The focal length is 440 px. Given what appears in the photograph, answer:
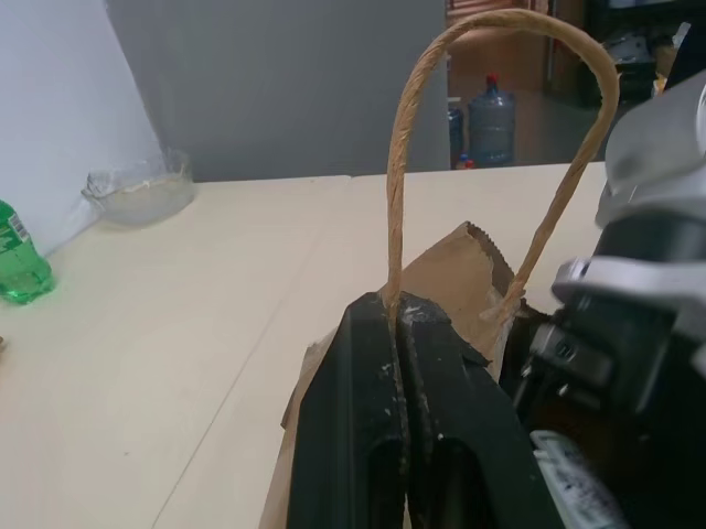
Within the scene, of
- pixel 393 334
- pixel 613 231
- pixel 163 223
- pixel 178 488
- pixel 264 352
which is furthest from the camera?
pixel 163 223

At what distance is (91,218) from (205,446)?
0.522m

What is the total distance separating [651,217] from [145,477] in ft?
1.064

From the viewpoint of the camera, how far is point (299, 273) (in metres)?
0.467

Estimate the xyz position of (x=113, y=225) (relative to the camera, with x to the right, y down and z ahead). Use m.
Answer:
(-0.368, -0.064, 0.664)

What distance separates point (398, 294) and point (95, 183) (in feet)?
2.375

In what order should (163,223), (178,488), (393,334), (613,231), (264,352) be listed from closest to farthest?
(393,334)
(613,231)
(178,488)
(264,352)
(163,223)

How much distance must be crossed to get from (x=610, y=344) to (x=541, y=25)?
10.3 cm

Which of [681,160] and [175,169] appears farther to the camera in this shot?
[175,169]

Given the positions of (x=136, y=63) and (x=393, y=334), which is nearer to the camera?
(x=393, y=334)

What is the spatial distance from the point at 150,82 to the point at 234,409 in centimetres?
64.9

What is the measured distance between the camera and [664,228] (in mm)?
152

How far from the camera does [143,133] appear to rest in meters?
0.771

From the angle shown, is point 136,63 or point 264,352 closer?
point 264,352

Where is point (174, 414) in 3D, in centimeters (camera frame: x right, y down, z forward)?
(-13.7, 11.4, 33.2)

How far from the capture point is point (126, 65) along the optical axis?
2.385 feet

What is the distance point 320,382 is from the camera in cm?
6.8

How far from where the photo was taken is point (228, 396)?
0.340m

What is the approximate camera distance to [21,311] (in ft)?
1.640

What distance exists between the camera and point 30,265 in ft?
1.645

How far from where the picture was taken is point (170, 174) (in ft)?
2.354

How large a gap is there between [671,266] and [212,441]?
11.41 inches

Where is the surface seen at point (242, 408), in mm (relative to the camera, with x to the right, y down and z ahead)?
(-84, 107, 328)
